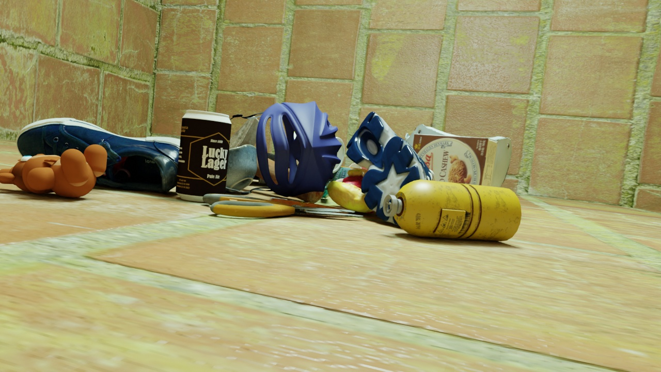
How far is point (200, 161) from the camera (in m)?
0.66
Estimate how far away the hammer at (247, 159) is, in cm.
91.8
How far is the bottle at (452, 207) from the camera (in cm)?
58.1
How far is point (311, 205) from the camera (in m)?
0.74
